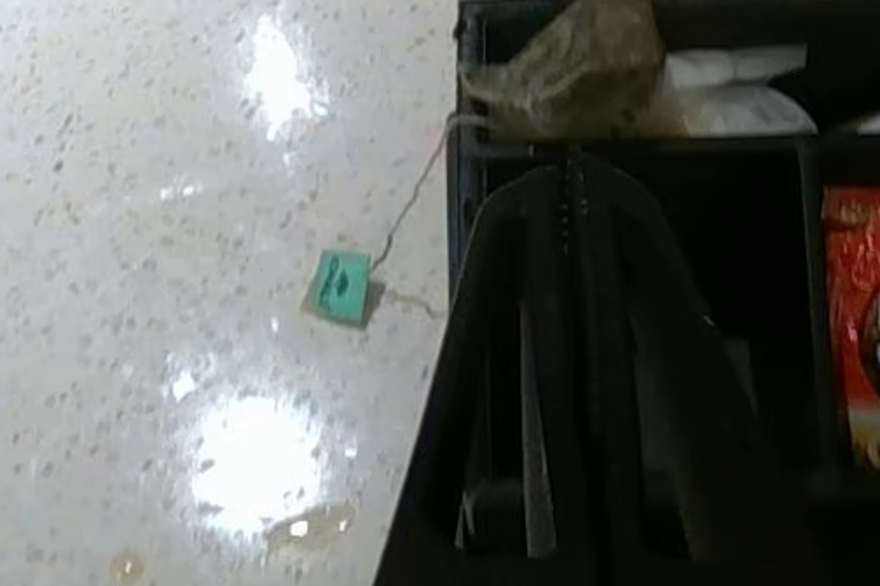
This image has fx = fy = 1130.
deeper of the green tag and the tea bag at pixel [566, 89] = green tag
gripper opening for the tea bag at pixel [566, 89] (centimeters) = 3.0
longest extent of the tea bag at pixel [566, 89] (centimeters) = 4.4
